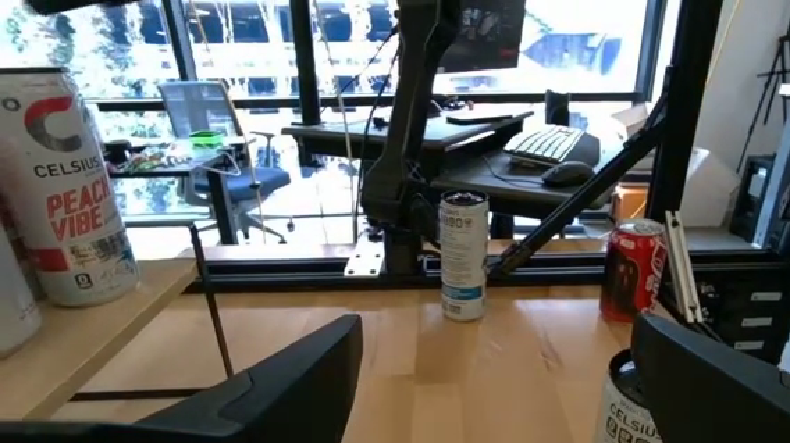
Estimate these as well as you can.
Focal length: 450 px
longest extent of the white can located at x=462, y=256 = 16.1 cm
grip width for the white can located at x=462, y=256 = 5.5 cm
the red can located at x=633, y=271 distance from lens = 52.2 cm
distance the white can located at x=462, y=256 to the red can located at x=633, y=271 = 20.0 cm
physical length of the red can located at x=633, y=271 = 12.6 cm
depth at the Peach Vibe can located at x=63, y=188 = 28.4 cm
